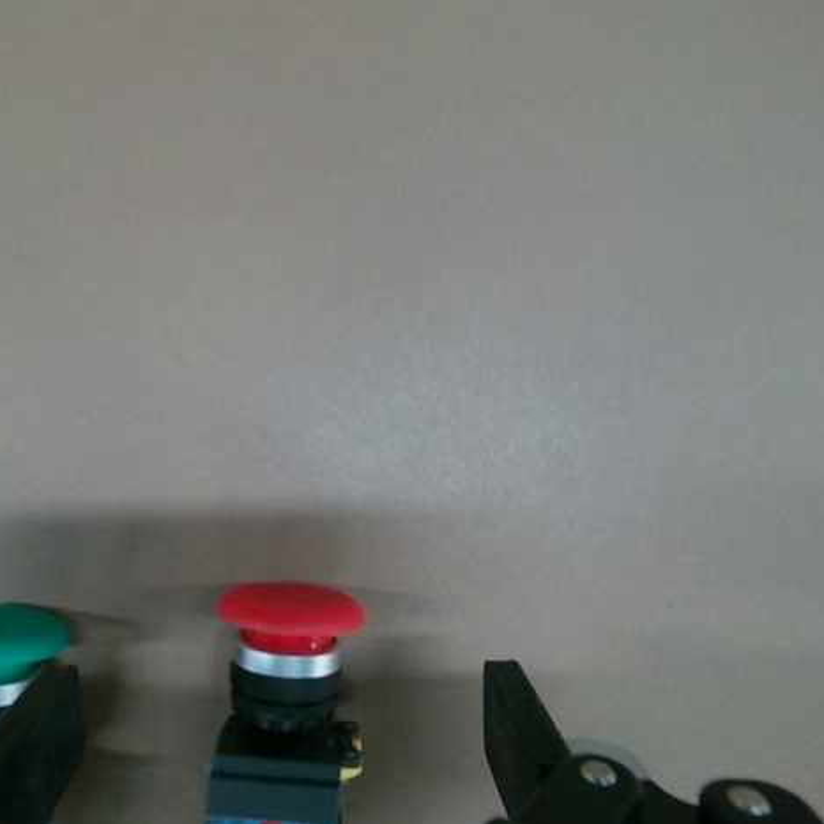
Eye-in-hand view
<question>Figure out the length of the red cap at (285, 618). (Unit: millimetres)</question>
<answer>around 37 millimetres</answer>
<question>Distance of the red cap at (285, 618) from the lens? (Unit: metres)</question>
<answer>around 0.176 metres</answer>
